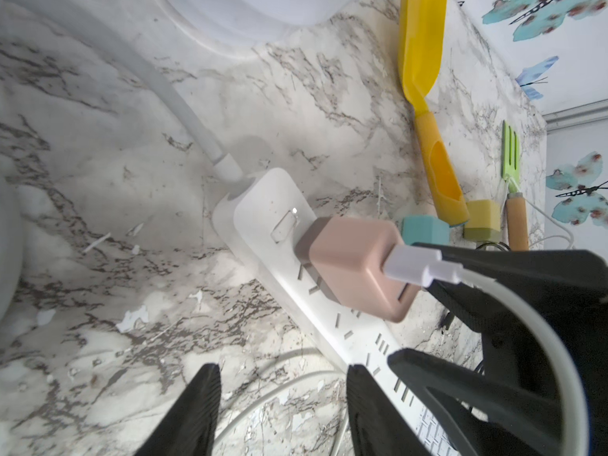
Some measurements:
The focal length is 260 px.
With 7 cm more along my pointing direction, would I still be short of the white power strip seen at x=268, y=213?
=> nope
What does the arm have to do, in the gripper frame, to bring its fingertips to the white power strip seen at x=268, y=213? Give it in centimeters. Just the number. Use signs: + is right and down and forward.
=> (-0.6, -3.5, 5.4)
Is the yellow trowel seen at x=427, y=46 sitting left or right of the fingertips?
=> right
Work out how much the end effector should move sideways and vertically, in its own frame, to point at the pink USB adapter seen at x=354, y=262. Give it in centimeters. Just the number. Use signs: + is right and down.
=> (3.0, -2.6)
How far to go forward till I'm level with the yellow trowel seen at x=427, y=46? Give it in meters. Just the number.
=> 0.214
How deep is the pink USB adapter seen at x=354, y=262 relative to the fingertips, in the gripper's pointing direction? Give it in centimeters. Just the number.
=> 2.8
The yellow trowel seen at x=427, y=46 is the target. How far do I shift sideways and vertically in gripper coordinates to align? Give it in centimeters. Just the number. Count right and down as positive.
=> (13.0, -11.4)
